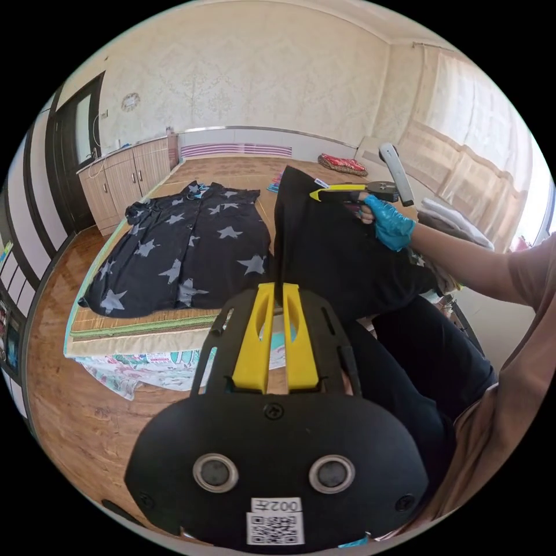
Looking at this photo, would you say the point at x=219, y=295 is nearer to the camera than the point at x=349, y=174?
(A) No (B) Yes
(B) Yes
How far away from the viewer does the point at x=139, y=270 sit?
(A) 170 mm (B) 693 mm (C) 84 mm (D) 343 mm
(D) 343 mm
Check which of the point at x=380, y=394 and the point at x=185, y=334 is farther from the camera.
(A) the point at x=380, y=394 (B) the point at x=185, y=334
(B) the point at x=185, y=334
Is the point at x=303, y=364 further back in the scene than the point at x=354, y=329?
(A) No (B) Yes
(A) No
